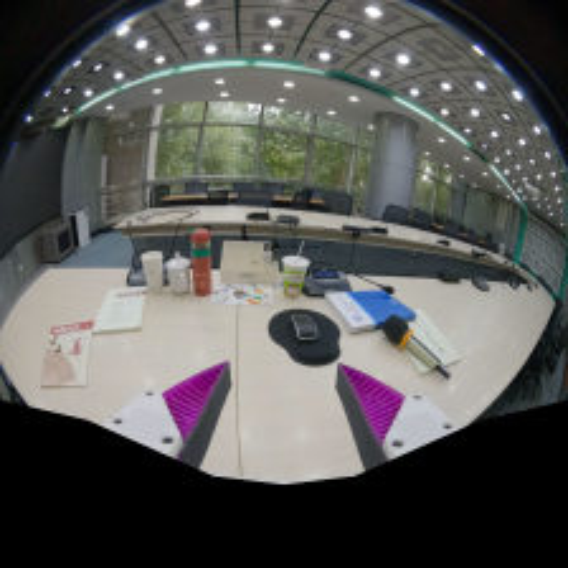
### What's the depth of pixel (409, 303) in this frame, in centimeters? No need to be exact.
85

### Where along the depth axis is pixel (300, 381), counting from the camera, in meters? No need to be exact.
0.46

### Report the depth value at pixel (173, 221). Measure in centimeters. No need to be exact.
173

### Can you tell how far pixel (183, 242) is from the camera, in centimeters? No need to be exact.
211

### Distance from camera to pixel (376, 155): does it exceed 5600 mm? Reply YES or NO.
NO.

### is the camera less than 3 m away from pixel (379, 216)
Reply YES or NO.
NO.

